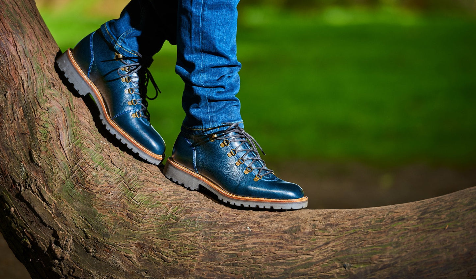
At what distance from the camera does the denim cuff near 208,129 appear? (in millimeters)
Somewhere near 1308 mm.

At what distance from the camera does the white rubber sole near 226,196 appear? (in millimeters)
Somewhere near 1299 mm.

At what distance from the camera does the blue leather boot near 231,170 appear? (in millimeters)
Somewhere near 1304 mm.

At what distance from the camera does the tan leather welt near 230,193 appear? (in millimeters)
Somewhere near 1297 mm.

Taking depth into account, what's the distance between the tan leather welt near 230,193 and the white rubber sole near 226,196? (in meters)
Around 0.008 m, point to point.

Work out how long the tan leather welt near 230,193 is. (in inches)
Around 11.3 in, longest side.

